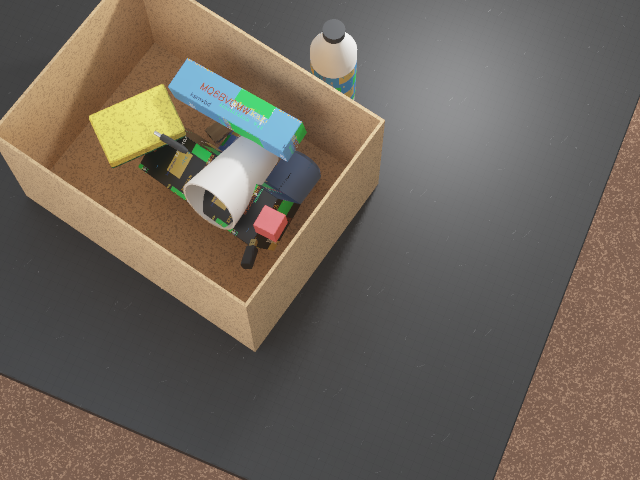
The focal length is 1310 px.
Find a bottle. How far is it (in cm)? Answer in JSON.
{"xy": [335, 58], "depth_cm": 175.7}
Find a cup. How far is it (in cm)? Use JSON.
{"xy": [231, 178], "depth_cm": 168.8}
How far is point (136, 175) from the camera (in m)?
1.87
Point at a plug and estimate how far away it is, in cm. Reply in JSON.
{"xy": [171, 142], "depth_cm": 172.0}
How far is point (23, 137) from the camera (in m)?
1.74
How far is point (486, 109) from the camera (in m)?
1.91
